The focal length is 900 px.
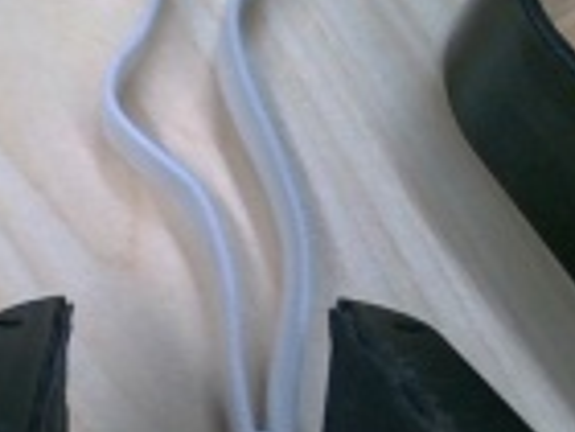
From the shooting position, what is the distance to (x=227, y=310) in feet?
0.42

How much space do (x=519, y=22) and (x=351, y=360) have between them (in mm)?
49

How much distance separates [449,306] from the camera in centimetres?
13.4

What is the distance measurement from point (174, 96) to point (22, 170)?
0.03 metres

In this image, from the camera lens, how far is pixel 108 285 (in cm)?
12.7

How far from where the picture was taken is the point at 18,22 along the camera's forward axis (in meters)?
0.14

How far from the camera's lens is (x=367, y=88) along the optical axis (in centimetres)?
14.2

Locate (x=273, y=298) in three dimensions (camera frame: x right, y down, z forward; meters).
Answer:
(-0.002, 0.012, 0.130)

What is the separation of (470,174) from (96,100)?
57 millimetres

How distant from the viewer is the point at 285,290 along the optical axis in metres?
0.13

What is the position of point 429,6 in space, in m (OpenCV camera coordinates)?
(0.021, -0.032, 0.148)

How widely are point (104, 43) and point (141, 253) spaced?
0.03 meters

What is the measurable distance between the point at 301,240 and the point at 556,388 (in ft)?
0.13

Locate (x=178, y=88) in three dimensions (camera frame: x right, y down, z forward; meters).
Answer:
(-0.017, -0.019, 0.138)

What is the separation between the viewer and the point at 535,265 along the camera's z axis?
0.451ft

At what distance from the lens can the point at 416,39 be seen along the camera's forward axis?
14.6 cm

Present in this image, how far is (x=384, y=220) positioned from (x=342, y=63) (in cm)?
2.5

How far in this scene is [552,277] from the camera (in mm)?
137
